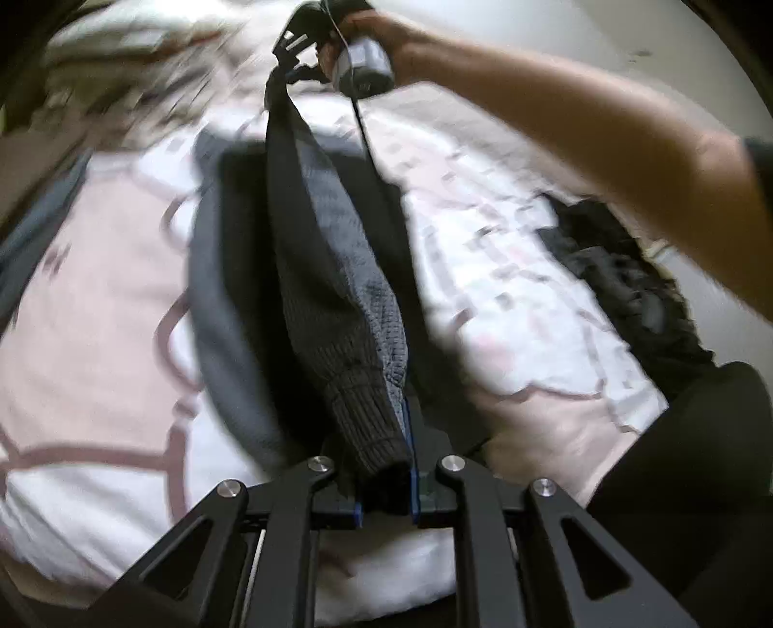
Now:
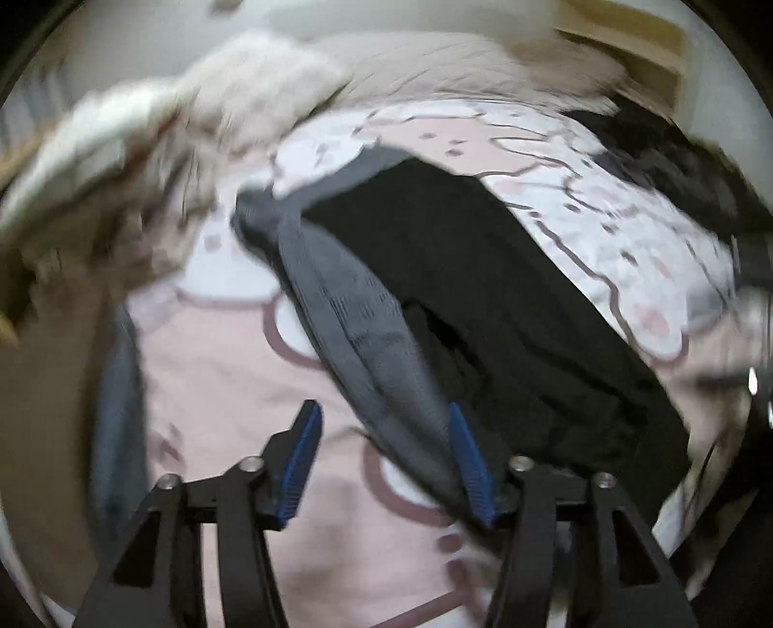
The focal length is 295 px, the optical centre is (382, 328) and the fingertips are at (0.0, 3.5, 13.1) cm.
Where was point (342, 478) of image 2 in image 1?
[141, 317]
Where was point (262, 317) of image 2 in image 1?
[168, 206]
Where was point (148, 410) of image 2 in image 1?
[59, 230]
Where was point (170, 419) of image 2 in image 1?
[70, 239]
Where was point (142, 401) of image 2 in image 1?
[59, 223]
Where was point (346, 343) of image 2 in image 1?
[211, 246]
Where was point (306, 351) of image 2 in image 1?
[181, 239]
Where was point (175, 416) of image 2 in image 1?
[73, 239]
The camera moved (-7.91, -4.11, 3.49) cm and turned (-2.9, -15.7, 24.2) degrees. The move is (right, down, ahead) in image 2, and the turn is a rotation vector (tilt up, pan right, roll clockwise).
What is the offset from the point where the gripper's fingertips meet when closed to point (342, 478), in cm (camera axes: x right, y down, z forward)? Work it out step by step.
In image 1: (141, 317)
Lens distortion: too large to triangulate
Depth ≈ 15.3 cm
Right of the camera ≈ -2.3 cm
Down from the camera ≈ 8.6 cm
From the fingertips = (right, down, depth) − fingertips = (-2.3, 8.6, 15.3) − (0.0, 3.5, 13.1) = (-2.3, 5.1, 2.2) cm
Between the fingers? no
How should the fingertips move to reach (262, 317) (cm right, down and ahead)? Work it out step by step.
In image 1: (168, 206)
Lens distortion: too large to triangulate
Depth ≈ 23.2 cm
Right of the camera ≈ -10.1 cm
Down from the camera ≈ -1.0 cm
From the fingertips = (right, down, depth) − fingertips = (-10.1, -1.0, 23.2) − (0.0, 3.5, 13.1) = (-10.1, -4.5, 10.1) cm
Between the fingers? no
